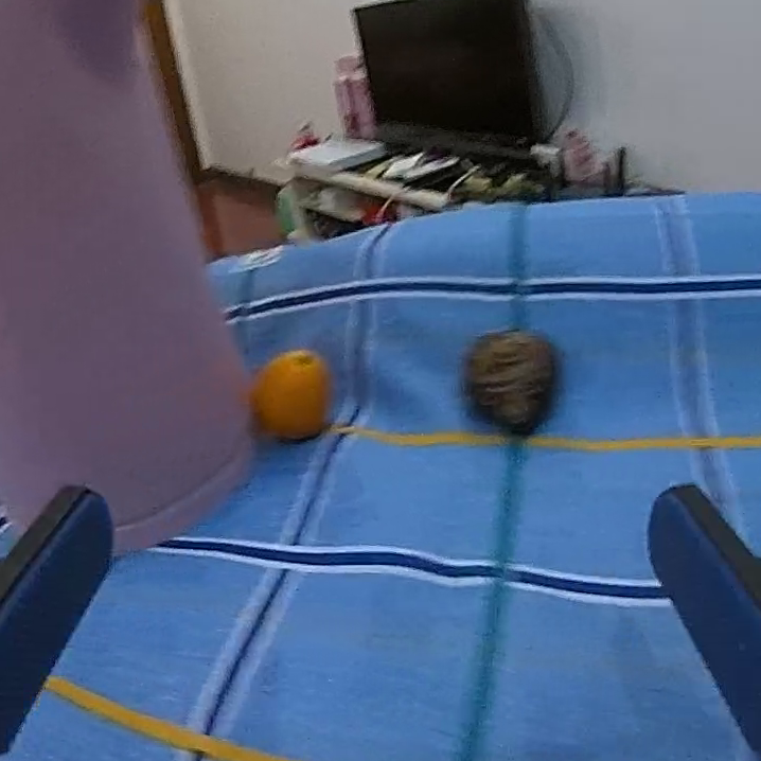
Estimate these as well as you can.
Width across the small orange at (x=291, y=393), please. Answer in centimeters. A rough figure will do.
around 4cm
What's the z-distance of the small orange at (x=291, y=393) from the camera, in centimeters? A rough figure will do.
around 28cm
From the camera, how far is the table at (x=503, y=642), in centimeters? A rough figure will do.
around 17cm
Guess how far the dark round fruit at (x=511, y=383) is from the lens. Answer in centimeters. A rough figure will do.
around 26cm
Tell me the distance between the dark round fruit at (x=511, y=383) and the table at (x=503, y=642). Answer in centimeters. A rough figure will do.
around 11cm
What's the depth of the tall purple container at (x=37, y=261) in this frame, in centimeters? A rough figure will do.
around 20cm
